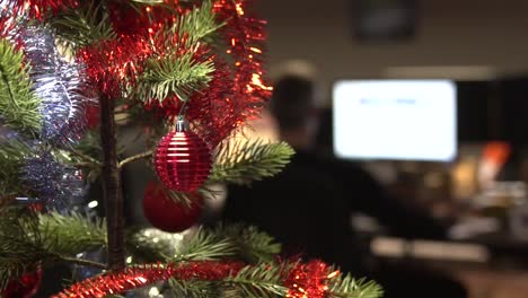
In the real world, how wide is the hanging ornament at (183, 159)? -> 0.06 m
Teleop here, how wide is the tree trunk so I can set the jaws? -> 0.02 m
